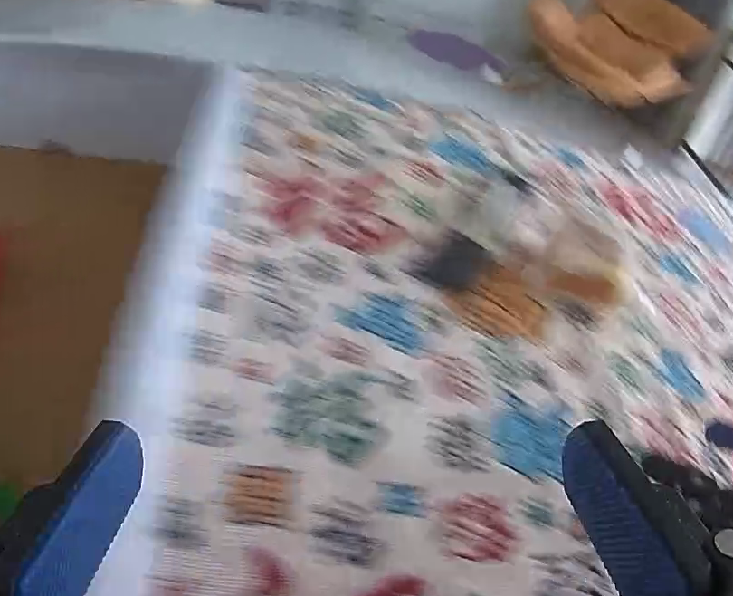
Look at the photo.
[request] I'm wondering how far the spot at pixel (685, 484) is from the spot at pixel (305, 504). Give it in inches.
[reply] Between the spot at pixel (305, 504) and the spot at pixel (685, 484), the distance is 7.5 in.
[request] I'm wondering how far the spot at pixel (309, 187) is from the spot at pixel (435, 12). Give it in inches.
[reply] Between the spot at pixel (435, 12) and the spot at pixel (309, 187), the distance is 98.2 in.
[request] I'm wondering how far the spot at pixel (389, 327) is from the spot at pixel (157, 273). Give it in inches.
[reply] Between the spot at pixel (157, 273) and the spot at pixel (389, 327), the distance is 7.3 in.
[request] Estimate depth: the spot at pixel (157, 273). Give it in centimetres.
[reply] The distance from the camera to the spot at pixel (157, 273) is 21.5 cm.
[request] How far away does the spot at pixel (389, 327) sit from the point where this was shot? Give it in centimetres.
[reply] The spot at pixel (389, 327) is at a depth of 36.9 cm.
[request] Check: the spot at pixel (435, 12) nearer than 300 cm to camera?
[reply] Yes.
